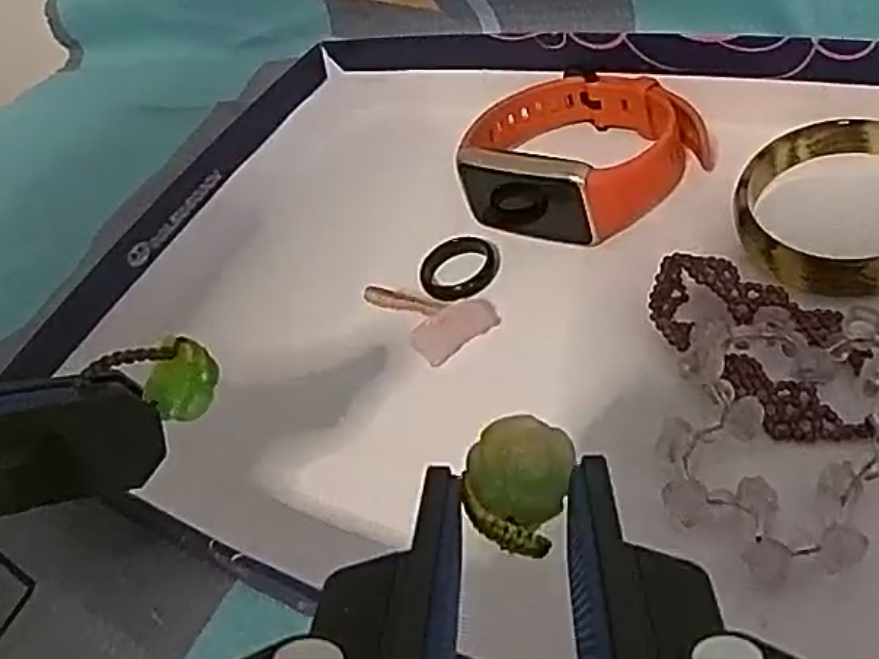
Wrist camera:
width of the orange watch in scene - 6.9 centimeters
